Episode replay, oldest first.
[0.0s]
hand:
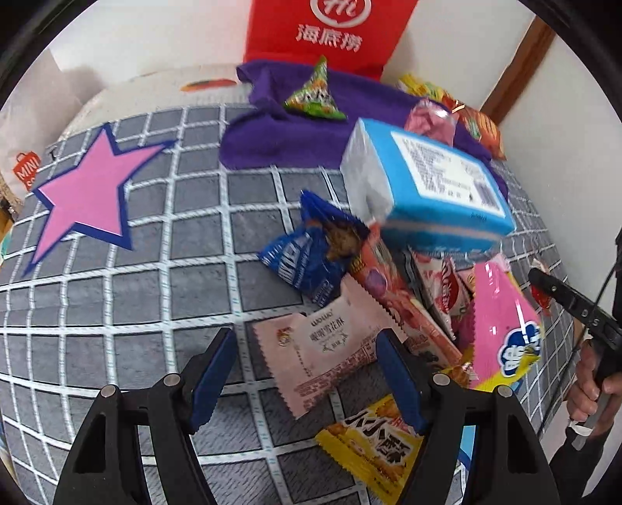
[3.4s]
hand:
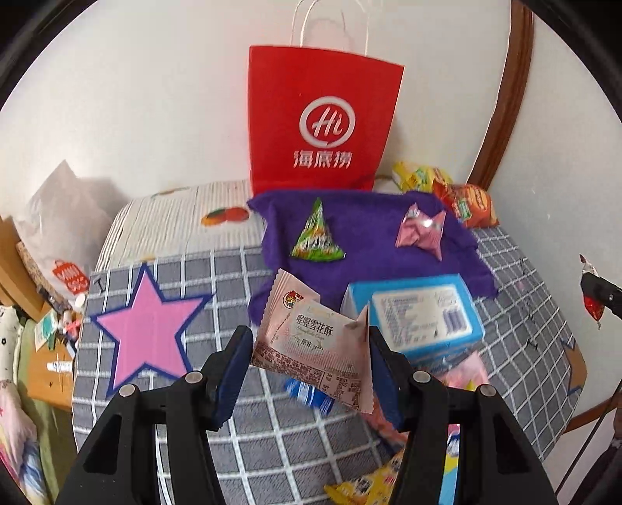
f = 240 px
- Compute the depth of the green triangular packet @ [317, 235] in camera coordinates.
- about 306 mm
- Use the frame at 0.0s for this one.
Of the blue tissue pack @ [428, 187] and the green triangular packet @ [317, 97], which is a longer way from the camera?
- the green triangular packet
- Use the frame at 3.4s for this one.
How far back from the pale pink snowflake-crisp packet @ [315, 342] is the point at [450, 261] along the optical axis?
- about 251 mm
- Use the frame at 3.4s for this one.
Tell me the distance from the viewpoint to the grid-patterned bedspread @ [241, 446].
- about 175 mm
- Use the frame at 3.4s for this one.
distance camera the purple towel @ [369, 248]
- about 354 mm
